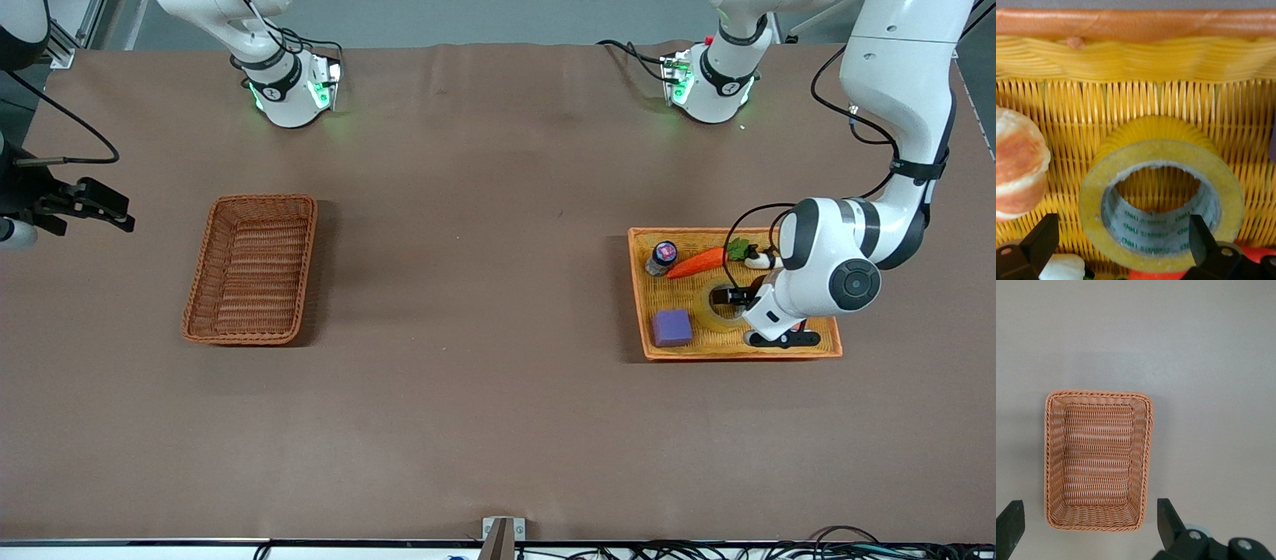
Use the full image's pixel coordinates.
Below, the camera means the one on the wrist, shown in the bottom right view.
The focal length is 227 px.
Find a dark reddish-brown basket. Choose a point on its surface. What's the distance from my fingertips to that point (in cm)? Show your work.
Where the fingertips would meet: at (1090, 502), depth: about 16.4 cm
Dark reddish-brown basket: at (1099, 461), depth: about 57.7 cm
Ahead = object depth - fingertip depth = 57.7 - 16.4 = 41.3 cm
Right of the fingertips: about -0.6 cm
Down from the fingertips: about 4.4 cm
Total distance = sqrt(ahead^2 + right^2 + down^2) = sqrt(41.3^2 + (-0.6)^2 + 4.4^2) = 41.5 cm
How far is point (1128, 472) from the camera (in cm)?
58.2
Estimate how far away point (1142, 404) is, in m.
0.518
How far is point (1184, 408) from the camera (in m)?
0.561
